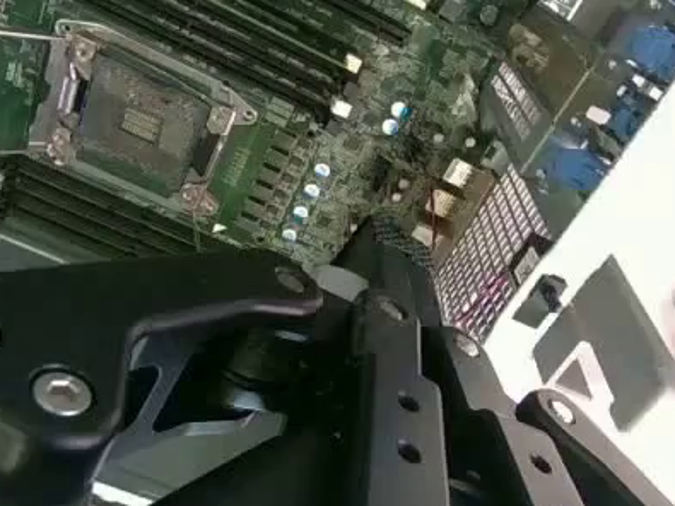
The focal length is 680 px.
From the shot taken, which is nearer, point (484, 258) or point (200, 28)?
point (484, 258)

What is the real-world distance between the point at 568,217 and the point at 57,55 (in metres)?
0.248

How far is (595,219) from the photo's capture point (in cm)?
19.8

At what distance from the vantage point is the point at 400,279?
145mm

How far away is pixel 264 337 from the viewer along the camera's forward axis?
108 millimetres

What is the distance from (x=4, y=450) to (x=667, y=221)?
37.8cm

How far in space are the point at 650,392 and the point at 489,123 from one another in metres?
0.145

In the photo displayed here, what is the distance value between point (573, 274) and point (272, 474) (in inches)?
5.97

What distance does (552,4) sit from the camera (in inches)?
11.30

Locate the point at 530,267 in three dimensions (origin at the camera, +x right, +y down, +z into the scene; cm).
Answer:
(6.1, 0.5, 21.5)

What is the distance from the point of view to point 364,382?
0.094 metres

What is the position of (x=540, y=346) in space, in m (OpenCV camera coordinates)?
(0.121, 0.056, 0.399)

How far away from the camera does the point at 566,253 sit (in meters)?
0.204

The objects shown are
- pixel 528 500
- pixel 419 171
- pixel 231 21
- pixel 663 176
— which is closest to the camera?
pixel 528 500

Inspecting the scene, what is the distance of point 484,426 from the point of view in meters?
0.102

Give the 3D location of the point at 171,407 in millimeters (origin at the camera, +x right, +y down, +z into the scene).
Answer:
(-26, 25, 107)

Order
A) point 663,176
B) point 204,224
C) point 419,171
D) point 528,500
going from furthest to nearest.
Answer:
point 204,224
point 419,171
point 663,176
point 528,500

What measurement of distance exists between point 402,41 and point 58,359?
275 millimetres

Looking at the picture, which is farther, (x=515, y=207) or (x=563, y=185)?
(x=515, y=207)

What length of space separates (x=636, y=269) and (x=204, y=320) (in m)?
0.349

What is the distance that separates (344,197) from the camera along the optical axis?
1.198 feet

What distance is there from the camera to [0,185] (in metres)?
0.353
